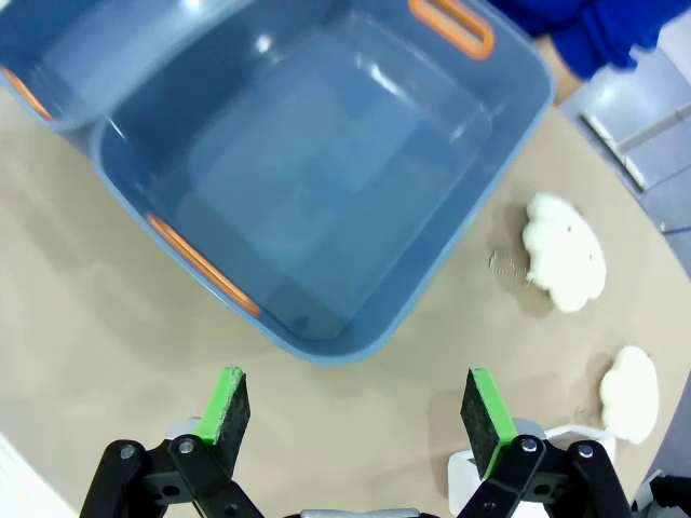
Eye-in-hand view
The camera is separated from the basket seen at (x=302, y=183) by 281 millimetres.
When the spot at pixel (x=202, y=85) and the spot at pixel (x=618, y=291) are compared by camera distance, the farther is the spot at pixel (x=618, y=291).
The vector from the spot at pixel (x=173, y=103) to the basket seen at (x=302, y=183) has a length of 111 millimetres.
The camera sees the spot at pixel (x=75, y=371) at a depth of 245 millimetres.
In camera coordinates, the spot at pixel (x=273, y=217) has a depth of 275 millimetres.
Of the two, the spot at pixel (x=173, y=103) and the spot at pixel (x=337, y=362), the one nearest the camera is the spot at pixel (x=337, y=362).
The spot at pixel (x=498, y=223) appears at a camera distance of 311 millimetres.
